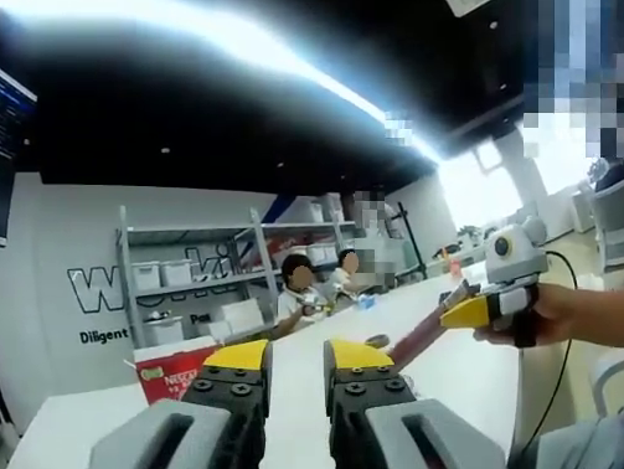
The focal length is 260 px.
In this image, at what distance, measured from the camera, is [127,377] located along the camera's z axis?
1832mm

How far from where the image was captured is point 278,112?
2613mm

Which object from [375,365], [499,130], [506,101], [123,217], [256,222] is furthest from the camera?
[499,130]

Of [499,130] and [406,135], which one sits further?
[499,130]

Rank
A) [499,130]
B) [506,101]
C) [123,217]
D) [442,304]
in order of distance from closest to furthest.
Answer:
[442,304]
[123,217]
[506,101]
[499,130]

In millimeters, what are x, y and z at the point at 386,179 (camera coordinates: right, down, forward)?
(1687, -1235, 5662)

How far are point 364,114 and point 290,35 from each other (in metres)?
1.680

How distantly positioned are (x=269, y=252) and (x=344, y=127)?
203.0cm

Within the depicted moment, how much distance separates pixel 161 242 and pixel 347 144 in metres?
2.906

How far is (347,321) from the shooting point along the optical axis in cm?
136.9

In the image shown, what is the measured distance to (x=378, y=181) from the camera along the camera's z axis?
223.13 inches

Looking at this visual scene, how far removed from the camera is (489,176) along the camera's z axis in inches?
183.17

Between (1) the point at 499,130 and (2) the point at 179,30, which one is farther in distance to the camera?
(1) the point at 499,130

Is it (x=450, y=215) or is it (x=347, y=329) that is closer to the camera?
(x=347, y=329)

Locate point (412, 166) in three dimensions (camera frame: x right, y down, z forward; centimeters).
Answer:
(227.3, -150.0, 545.4)

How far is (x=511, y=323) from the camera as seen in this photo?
205 millimetres

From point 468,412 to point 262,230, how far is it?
2.796m

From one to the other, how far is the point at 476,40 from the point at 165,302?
4.671m

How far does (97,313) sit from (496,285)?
9.613 ft

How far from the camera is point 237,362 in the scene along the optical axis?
85 millimetres

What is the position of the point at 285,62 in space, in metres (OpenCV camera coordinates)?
(-0.204, -1.373, 1.766)

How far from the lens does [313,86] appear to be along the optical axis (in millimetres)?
2393

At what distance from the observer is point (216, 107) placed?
2197 mm
